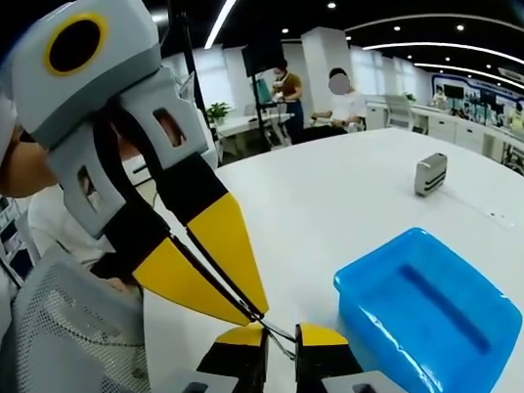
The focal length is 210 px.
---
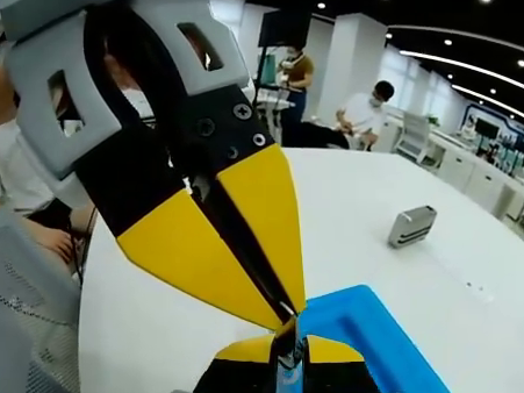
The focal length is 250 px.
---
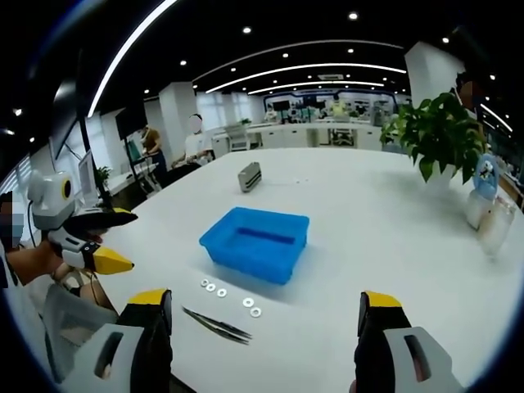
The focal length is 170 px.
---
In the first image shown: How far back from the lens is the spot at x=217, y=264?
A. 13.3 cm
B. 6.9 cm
B
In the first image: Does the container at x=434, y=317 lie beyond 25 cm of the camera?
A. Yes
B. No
B
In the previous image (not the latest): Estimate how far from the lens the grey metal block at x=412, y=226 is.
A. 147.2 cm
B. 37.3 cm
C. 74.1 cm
B
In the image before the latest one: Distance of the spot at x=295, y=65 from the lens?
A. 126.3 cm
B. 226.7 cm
B
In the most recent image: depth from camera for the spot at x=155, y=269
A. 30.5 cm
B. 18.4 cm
A
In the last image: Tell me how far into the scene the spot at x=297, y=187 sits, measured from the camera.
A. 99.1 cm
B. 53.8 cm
B
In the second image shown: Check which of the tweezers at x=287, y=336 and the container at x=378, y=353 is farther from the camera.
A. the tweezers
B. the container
B
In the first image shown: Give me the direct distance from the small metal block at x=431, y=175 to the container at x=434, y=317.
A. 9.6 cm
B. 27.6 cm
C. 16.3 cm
B
